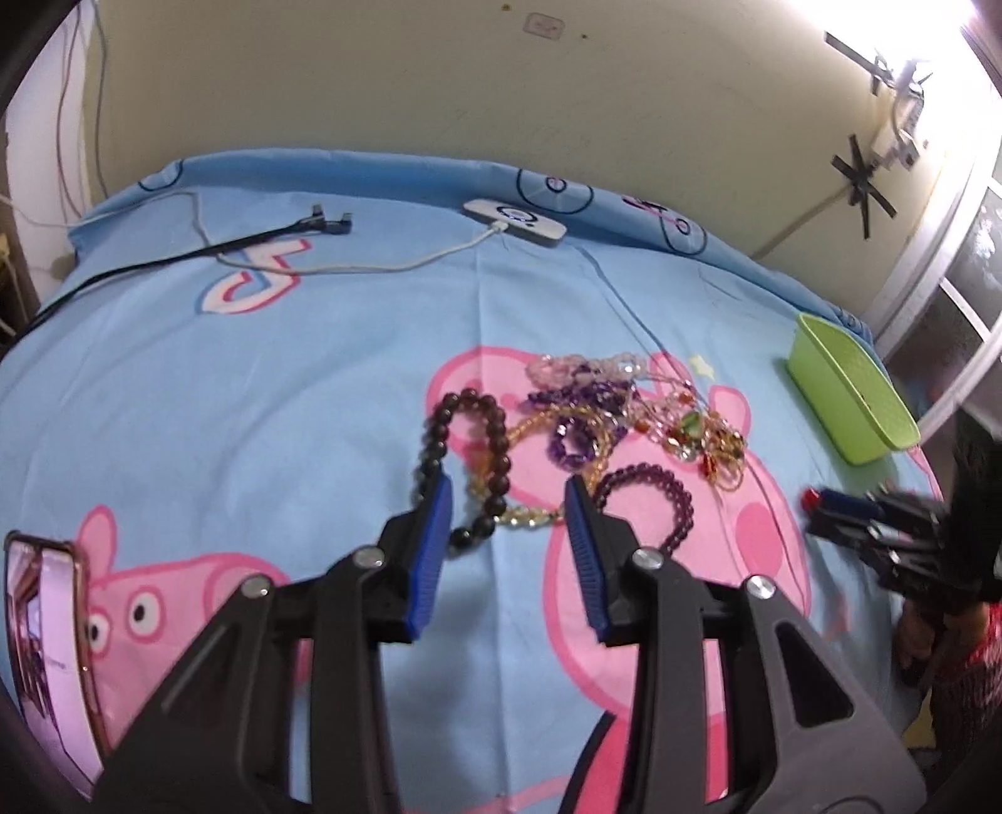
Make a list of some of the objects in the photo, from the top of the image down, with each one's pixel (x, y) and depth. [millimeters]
black cable: [316, 222], 265 mm
multicolored bead bracelet: [515, 516], 156 mm
dark brown bead bracelet: [461, 538], 140 mm

